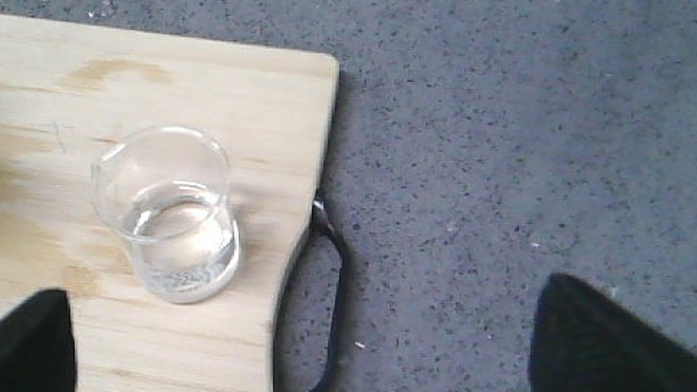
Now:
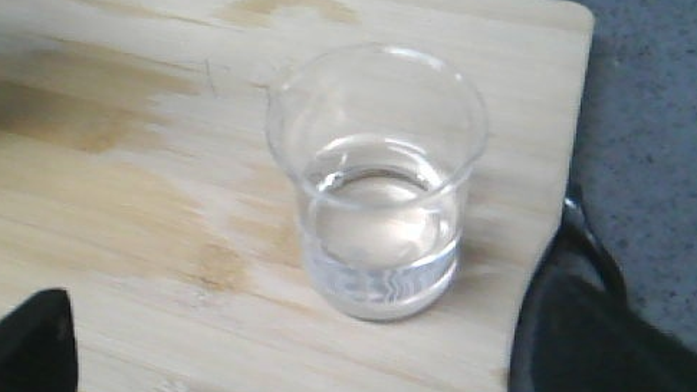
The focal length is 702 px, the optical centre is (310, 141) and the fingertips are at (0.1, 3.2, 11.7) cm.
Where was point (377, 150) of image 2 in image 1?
[172, 190]
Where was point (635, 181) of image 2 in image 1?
[367, 181]
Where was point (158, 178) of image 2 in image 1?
[25, 221]
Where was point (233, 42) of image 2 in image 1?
[75, 105]
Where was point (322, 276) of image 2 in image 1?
[147, 280]
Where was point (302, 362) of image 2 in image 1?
[139, 338]
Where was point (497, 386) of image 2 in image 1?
[264, 333]
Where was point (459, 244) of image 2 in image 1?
[238, 245]
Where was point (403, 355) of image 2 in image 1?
[205, 323]
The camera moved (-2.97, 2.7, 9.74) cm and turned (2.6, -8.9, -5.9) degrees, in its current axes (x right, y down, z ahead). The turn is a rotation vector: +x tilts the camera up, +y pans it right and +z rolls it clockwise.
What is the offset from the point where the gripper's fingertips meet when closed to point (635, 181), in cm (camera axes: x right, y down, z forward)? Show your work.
Same point in image 1: (367, 181)
Lens distortion: small
Corrected for the turn = (367, 181) rotated by (-2.6, 8.9, 5.9) degrees = (473, 226)
Disparity in x = 473 - 635 = -162 px
Pixels from centre = 473 - 310 = 163 px
Depth = (focal length * move right - pixels from centre * move ahead) / disparity = (702 * (-2.97) - 163 * 9.74) / (-162) = (-2084.94 - 1587.62) / (-162) = -3672.56 / (-162) = 22.7 cm
Right of the camera = (x - centre x) * depth / focal length = (635 - 310) * 22.7 / 702 = 10.5 cm
Down from the camera = (y - centre y) * depth / focal length = (181 - 141) * 22.7 / 702 = 1.3 cm
From the fingertips = (right, down, depth) - fingertips = (10.5, 1.3, 22.7) - (0.1, 3.2, 11.7) = (10.4, -1.9, 11.0) cm
Between the fingers? no
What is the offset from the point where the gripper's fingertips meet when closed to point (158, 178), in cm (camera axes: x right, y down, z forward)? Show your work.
Same point in image 1: (25, 221)
Lens distortion: small
Corrected for the turn = (25, 221) rotated by (-2.6, 8.9, 5.9) degrees = (136, 226)
Disparity in y = 226 - 178 = 48 px
Pixels from centre = 226 - 141 = 85 px
Depth = (focal length * move down - pixels from centre * move ahead) / disparity = (702 * 2.7 - 85 * 9.74) / 48 = (1895.4 - 827.9) / 48 = 1067.5 / 48 = 22.2 cm
Right of the camera = (x - centre x) * depth / focal length = (158 - 310) * 22.2 / 702 = -4.8 cm
Down from the camera = (y - centre y) * depth / focal length = (178 - 141) * 22.2 / 702 = 1.2 cm
From the fingertips = (right, down, depth) - fingertips = (-4.8, 1.2, 22.2) - (0.1, 3.2, 11.7) = (-4.9, -2.0, 10.5) cm
Between the fingers? no
